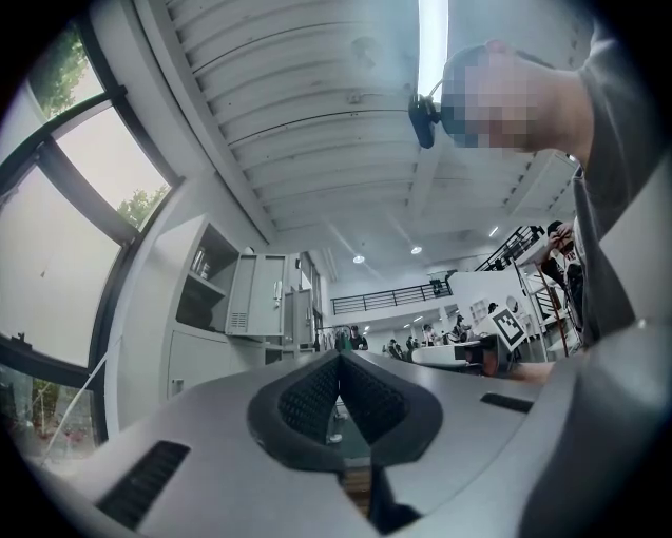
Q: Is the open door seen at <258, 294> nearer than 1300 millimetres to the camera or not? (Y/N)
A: Y.
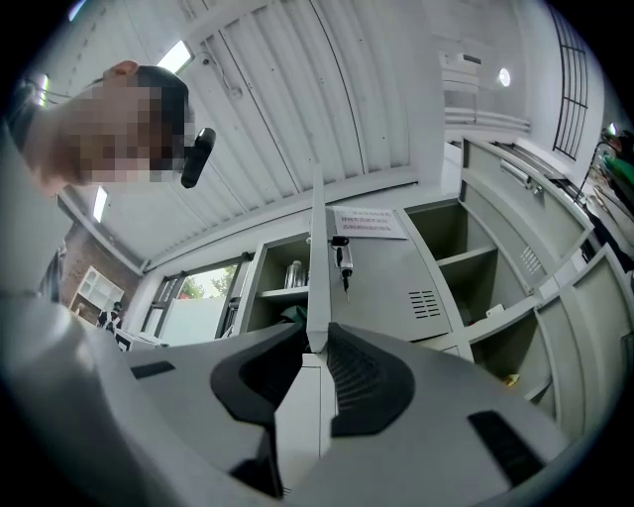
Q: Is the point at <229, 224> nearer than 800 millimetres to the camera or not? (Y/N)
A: N.
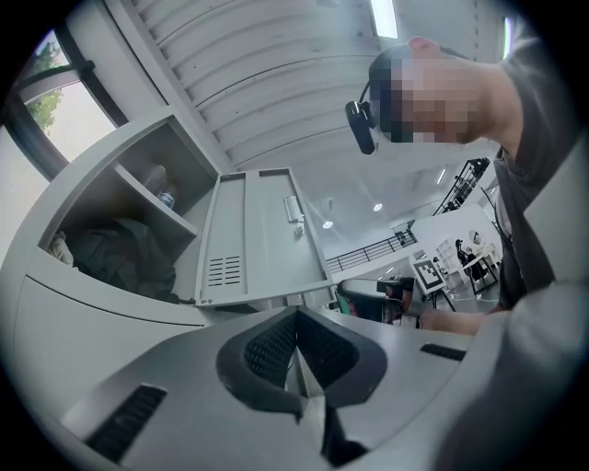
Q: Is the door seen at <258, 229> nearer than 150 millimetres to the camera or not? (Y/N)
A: N.
